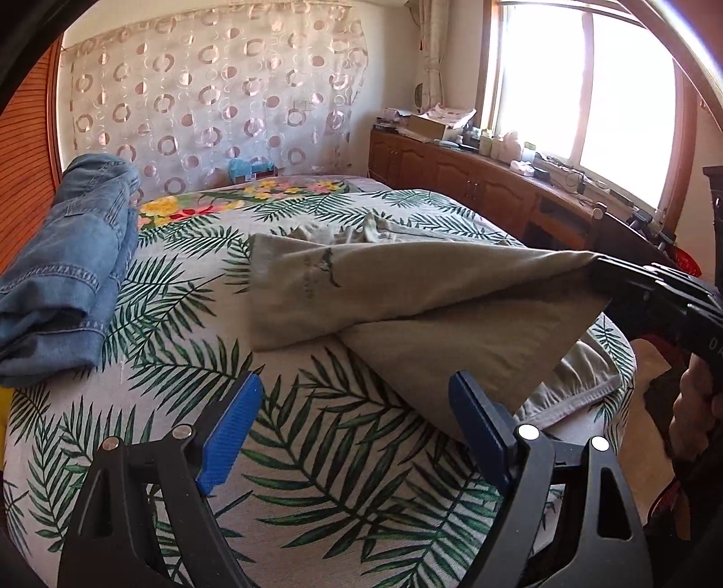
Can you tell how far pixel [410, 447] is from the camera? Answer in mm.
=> 147 mm
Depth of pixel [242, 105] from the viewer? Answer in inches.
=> 56.4 in
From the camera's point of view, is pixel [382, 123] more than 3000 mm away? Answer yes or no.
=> no
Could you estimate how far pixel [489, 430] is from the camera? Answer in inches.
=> 2.8 in
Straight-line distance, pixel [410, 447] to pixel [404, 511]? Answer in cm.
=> 4.0 cm
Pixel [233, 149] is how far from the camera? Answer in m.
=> 1.608 m
